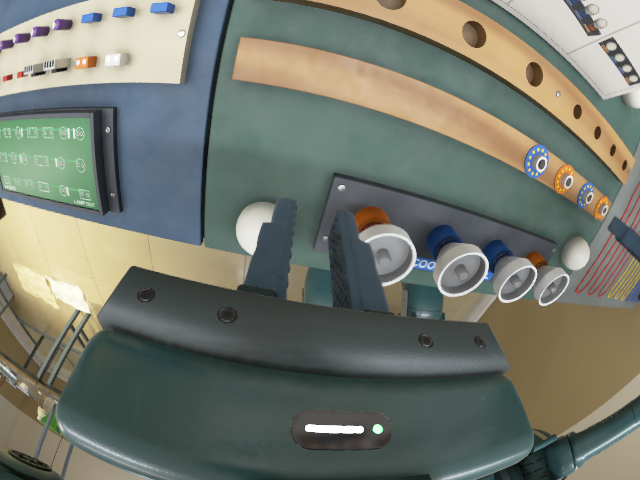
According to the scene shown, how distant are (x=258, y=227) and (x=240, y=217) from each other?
2.7cm

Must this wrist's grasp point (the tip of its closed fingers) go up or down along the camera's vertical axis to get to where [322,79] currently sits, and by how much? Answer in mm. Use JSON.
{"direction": "up", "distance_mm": 124}

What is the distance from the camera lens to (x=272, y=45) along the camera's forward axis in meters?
0.184

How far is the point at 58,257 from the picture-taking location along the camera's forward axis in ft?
4.362

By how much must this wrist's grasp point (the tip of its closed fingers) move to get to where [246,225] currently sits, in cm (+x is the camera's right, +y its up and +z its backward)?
(-6.7, 0.3, -10.3)

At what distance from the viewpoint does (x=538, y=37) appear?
167 mm

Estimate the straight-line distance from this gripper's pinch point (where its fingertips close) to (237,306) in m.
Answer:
0.097

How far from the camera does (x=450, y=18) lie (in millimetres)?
159

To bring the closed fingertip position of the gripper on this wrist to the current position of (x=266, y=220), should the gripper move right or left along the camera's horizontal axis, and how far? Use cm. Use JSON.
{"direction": "left", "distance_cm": 4.7}

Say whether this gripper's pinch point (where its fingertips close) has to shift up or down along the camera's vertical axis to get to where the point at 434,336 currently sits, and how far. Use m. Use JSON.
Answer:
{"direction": "down", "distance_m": 0.038}

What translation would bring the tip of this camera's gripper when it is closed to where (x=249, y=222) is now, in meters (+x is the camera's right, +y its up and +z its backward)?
(-0.064, 0.005, -0.102)

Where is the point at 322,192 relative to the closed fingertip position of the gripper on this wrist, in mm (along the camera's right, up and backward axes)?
(7, 37, -123)

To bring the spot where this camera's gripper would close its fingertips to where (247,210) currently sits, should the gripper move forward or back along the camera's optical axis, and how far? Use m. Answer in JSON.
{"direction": "forward", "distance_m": 0.111}

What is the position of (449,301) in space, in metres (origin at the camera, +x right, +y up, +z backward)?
(0.834, -0.396, -1.586)

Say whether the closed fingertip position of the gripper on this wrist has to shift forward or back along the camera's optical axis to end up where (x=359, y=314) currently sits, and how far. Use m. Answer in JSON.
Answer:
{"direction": "back", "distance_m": 0.084}

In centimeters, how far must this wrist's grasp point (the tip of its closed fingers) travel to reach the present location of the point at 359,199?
12.4

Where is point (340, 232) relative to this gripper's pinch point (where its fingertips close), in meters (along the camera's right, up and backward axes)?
(0.014, -0.008, 0.024)

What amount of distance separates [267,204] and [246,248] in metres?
0.049

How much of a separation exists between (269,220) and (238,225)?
34mm

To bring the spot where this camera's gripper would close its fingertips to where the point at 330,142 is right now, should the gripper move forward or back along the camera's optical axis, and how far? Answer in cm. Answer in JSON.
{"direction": "forward", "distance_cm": 9.4}
